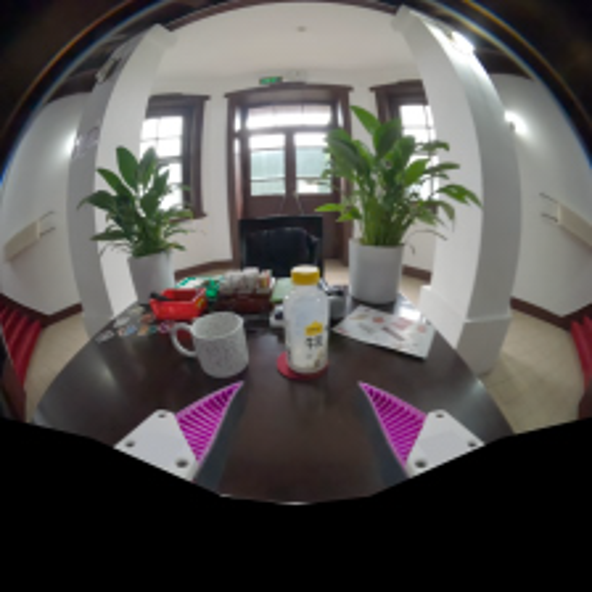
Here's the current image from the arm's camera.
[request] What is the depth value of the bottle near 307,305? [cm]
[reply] Approx. 31.6 cm
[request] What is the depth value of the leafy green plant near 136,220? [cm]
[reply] Approx. 51.6 cm
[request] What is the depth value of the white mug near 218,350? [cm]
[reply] Approx. 33.8 cm
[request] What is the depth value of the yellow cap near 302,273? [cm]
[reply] Approx. 31.0 cm
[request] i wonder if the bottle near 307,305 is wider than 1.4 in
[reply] Yes
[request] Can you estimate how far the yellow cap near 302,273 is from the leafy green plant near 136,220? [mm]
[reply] Approx. 542 mm
